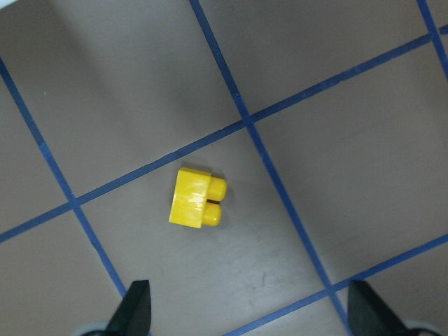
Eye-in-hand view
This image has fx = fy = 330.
sensor-to-yellow brick @ x=198, y=198 distance (cm): 39.7
range the yellow brick @ x=198, y=198 to the surface at x=177, y=219 (cm): 3.8
estimated depth of the surface at x=348, y=222 (cm): 42.7
the surface at x=340, y=173 depth from viewpoint (cm): 41.6
straight-line distance the surface at x=176, y=249 to the surface at x=348, y=222 (cm): 23.0
lens-to-surface at x=180, y=114 distance (cm): 40.5
range to the surface at x=176, y=249 (cm): 43.6
sensor-to-surface at x=177, y=219 distance (cm): 40.6
